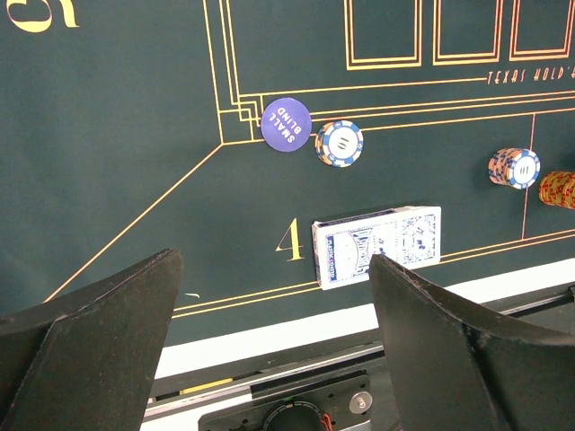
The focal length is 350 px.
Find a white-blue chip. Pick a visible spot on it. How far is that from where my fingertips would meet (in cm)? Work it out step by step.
Where the fingertips would meet: pixel (273, 260), depth ≈ 14.9 cm
White-blue chip: pixel (339, 143), depth ≈ 32.5 cm
Forward = object depth - fingertip depth = 32.5 - 14.9 = 17.6 cm
Right of the fingertips ≈ 5.4 cm
Down from the fingertips ≈ -8.7 cm
Total distance = √(forward² + right² + down²) = √(17.6² + 5.4² + (-8.7)²) = 20.4 cm
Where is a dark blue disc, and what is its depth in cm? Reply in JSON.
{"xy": [286, 124], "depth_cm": 32.2}
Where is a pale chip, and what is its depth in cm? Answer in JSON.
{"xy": [514, 168], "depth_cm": 36.4}
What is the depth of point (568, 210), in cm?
43.8
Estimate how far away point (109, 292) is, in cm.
9.6
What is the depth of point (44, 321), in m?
0.073
